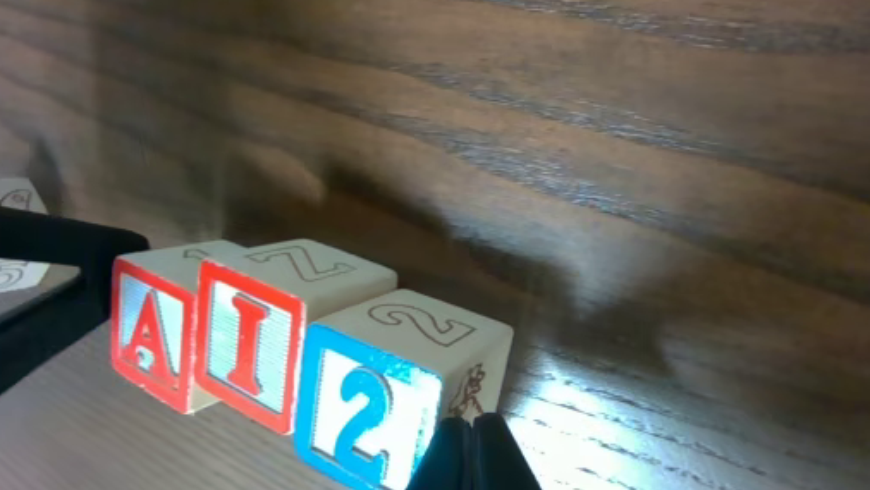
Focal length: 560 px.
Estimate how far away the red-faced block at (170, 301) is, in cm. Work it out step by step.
Real size ≈ 3.5 cm
Edges: (153, 395), (181, 246)
Size in the image = √((181 - 153)² + (395 - 246)²) = 152 px
Depth = focal length × real size / size in the image = 560 × 3.5 / 152 = 12.9 cm
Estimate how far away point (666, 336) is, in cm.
10.2
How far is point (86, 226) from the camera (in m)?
0.132
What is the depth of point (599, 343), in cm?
10.8
